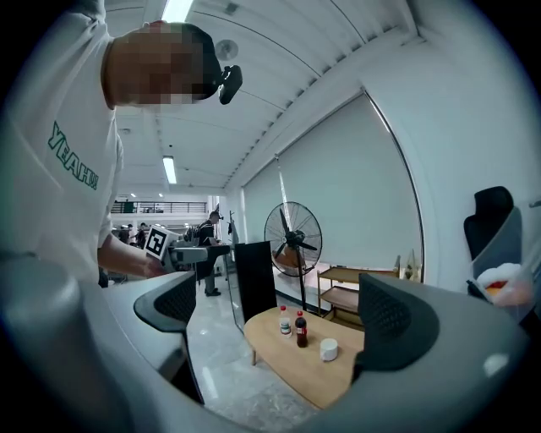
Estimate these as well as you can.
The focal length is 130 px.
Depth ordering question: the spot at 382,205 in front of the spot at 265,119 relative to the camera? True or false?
True.
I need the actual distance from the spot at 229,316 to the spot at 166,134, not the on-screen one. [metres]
3.01 m.
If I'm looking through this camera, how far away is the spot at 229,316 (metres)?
1.46 m.
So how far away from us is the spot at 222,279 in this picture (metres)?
3.10 m.
